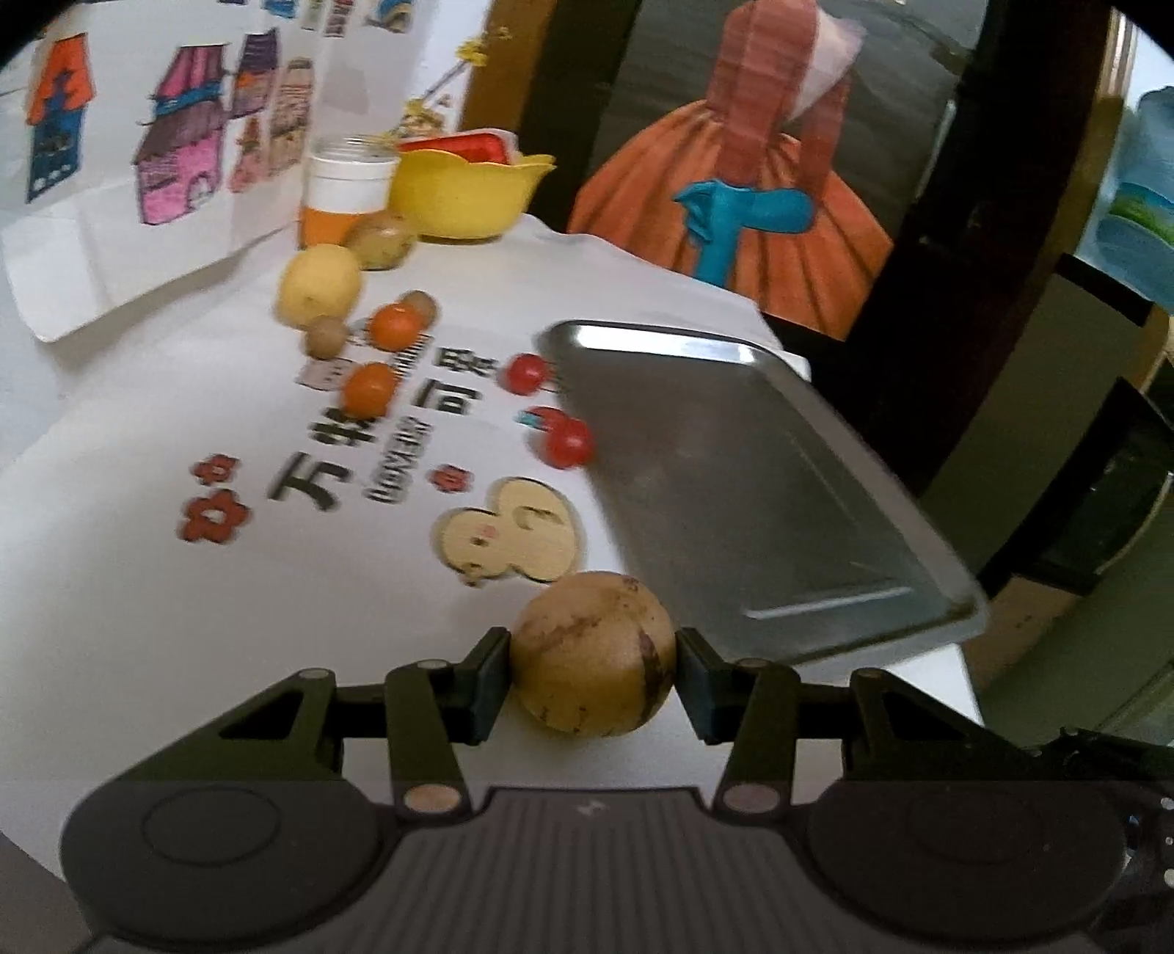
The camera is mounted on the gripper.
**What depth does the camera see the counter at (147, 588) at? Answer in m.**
0.144 m

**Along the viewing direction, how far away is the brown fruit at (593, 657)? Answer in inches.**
5.0 in

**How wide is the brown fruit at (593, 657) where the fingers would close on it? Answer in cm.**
4.2 cm

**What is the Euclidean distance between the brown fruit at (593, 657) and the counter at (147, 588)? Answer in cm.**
15.9 cm

